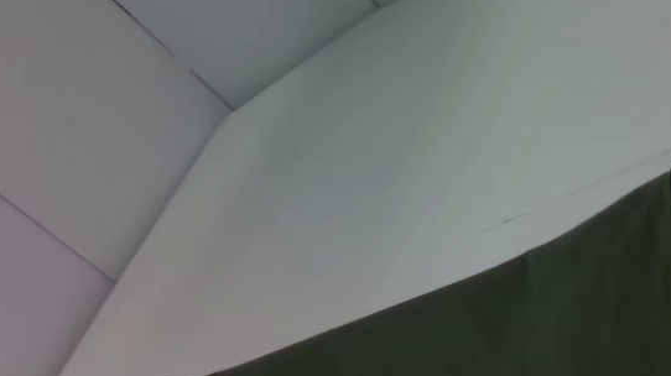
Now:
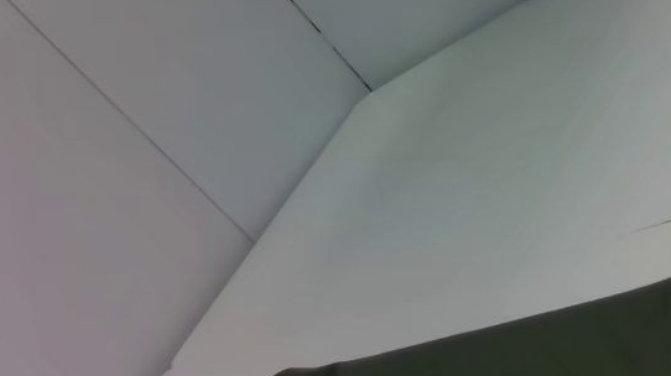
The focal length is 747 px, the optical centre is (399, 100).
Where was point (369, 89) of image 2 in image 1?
[231, 108]
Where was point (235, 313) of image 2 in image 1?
[95, 363]
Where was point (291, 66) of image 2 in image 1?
[143, 91]
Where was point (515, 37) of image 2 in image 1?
[369, 46]
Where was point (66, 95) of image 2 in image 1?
out of view
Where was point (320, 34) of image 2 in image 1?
[172, 55]
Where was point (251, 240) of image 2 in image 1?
[112, 281]
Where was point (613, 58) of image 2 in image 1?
[457, 62]
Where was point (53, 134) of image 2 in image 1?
out of view
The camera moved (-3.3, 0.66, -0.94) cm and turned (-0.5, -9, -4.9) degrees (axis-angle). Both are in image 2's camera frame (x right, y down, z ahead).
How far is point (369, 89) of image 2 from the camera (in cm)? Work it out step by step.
Same point in image 1: (231, 108)
Lens distortion: small
With the camera's turn undone = (231, 108) rotated by (0.5, 9, 4.9) degrees = (351, 92)
Shift in x = 351 - 369 = -18 px
Pixels from centre = 351 - 399 = -48 px
Depth = (focal length * move right - pixels from centre * move ahead) / shift = (747 * (-3.3) - (-48) * (-0.94)) / (-18) = (-2465.1 - 45.12) / (-18) = -2510.22 / (-18) = 139.5 cm
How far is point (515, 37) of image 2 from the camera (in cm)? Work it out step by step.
Same point in image 1: (369, 46)
Lens distortion: small
With the camera's turn undone = (369, 46) rotated by (0.5, 9, 4.9) degrees = (492, 42)
Shift in x = 492 - 515 = -23 px
Pixels from centre = 492 - 399 = 93 px
Depth = (focal length * move right - pixels from centre * move ahead) / shift = (747 * (-3.3) - 93 * (-0.94)) / (-23) = (-2465.1 - (-87.42)) / (-23) = -2377.68 / (-23) = 103.4 cm
